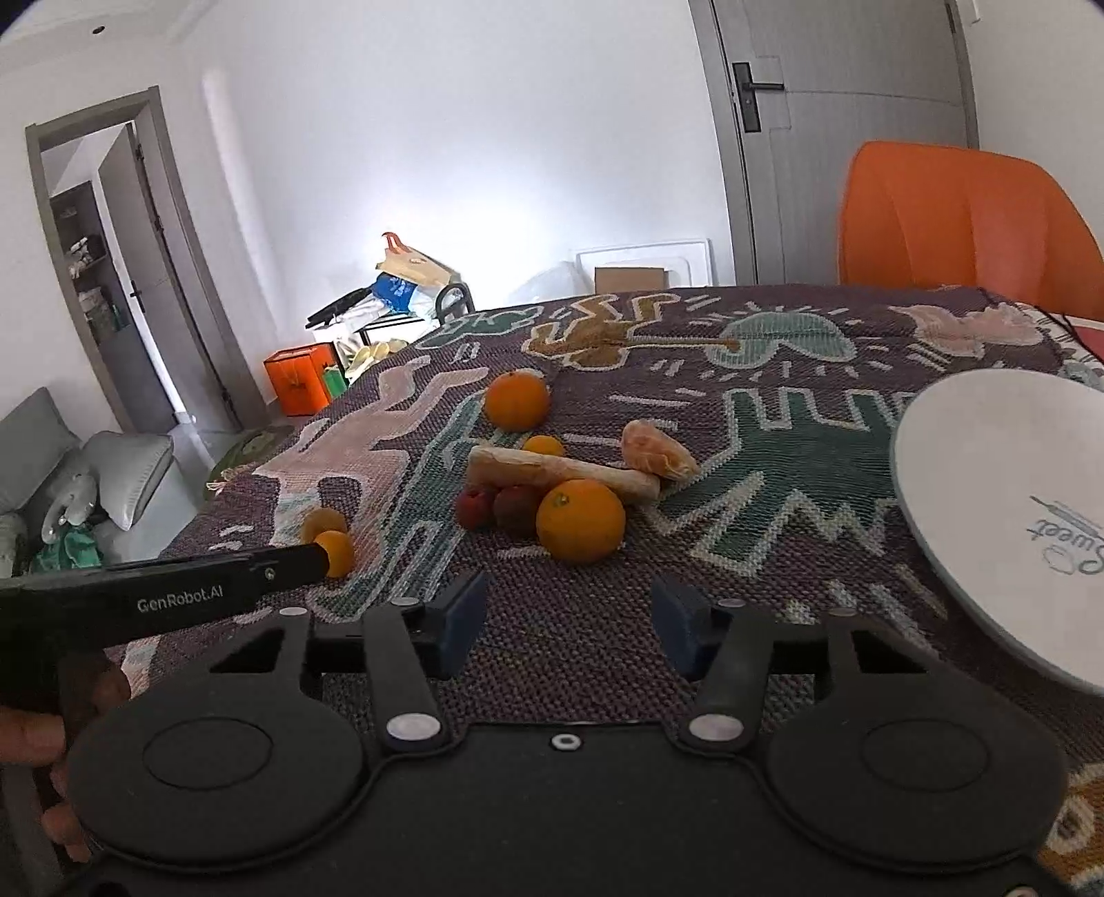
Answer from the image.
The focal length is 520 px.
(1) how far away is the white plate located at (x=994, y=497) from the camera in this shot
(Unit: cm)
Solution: 18.0
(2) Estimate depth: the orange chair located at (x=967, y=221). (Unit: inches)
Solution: 20.8
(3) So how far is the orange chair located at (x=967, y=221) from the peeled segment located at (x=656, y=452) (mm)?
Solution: 714
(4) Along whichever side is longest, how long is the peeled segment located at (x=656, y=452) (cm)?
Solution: 4.0
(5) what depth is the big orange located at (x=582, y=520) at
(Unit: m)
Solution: 0.212
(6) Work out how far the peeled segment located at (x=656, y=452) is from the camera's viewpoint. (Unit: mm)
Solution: 233
